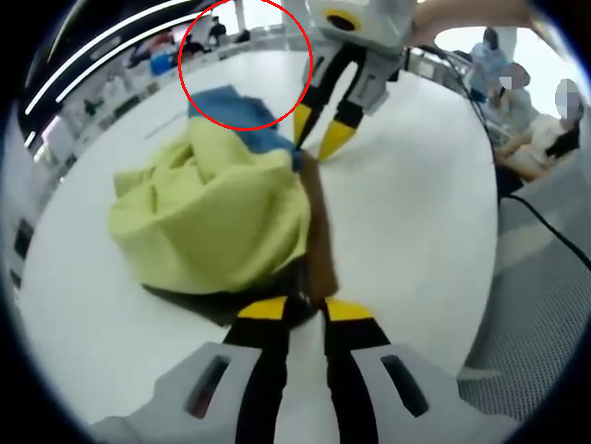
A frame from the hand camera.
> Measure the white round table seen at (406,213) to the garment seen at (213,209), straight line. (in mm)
155
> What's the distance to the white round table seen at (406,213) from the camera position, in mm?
161
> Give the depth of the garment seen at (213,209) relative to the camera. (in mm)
97
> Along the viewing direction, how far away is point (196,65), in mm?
1478
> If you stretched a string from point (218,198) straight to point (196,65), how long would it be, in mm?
2451
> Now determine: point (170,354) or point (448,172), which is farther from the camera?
point (448,172)
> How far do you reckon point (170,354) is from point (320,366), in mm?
115
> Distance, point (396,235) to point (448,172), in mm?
129
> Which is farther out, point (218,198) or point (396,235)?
point (396,235)
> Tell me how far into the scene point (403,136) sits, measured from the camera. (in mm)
230
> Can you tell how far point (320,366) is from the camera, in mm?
98
